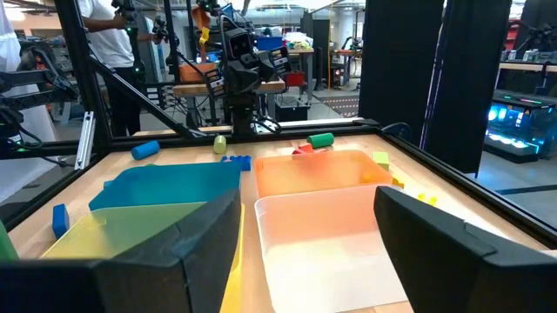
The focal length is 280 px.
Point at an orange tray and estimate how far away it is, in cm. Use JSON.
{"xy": [332, 169], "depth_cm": 49.9}
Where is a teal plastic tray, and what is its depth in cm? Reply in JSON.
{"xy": [188, 183], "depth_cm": 46.1}
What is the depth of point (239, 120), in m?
0.754
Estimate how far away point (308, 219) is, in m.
0.353
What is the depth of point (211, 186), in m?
0.465
